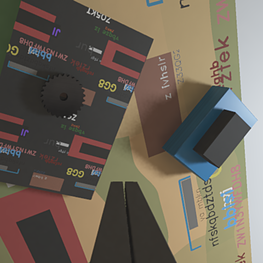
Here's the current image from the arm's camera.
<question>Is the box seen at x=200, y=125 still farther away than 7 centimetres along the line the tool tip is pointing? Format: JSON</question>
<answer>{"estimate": true}</answer>
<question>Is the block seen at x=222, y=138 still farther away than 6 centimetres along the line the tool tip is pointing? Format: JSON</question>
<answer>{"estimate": true}</answer>
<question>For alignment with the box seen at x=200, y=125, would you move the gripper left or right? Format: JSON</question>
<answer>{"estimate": "right"}</answer>
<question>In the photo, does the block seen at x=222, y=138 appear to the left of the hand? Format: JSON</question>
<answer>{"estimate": false}</answer>
